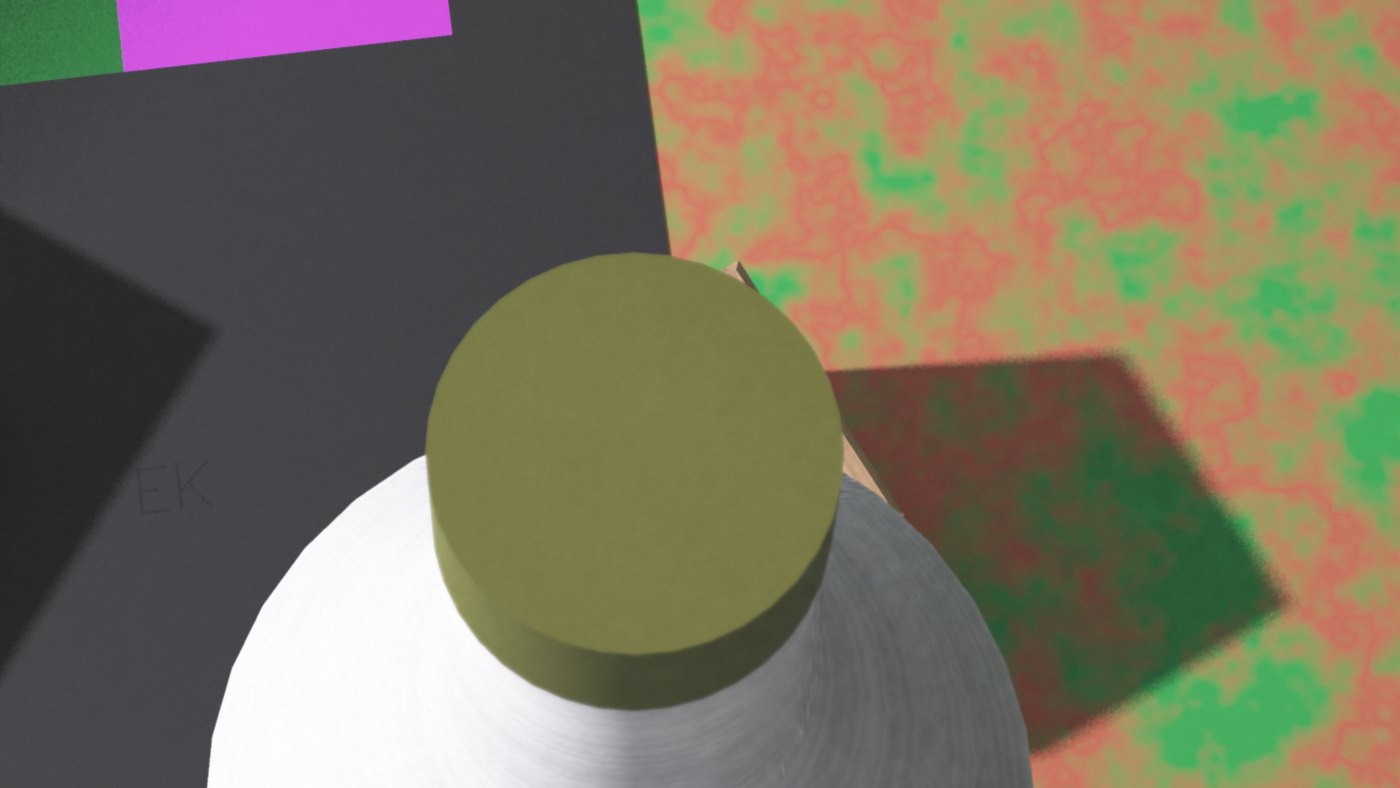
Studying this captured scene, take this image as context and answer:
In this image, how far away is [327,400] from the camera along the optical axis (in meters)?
0.708

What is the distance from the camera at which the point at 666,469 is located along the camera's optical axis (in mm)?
393

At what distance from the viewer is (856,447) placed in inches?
25.90

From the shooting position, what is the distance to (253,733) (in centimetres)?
49.4

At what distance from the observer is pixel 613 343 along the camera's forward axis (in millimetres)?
396

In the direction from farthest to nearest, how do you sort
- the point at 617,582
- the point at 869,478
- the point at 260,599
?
the point at 260,599, the point at 869,478, the point at 617,582

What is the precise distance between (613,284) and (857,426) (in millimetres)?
313

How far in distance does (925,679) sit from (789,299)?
0.236 metres

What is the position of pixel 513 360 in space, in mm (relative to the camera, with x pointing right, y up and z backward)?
(-13, 2, -395)

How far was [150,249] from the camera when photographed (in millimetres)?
714

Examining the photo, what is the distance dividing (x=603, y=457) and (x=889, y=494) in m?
0.265

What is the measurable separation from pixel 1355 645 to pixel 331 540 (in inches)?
9.10

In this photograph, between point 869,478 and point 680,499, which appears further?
point 869,478

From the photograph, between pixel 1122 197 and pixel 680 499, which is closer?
pixel 680 499

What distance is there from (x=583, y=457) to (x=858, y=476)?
0.264 metres

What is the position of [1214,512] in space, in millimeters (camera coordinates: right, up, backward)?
(66, -15, -707)

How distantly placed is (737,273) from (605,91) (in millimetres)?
66

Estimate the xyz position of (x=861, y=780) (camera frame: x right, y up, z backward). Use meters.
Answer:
(0.014, -0.033, -0.465)

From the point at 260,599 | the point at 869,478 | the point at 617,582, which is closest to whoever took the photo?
the point at 617,582

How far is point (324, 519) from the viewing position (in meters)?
0.704

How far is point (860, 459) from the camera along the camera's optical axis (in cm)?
65.7

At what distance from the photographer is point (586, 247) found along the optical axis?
715 mm

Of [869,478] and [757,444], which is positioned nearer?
[757,444]
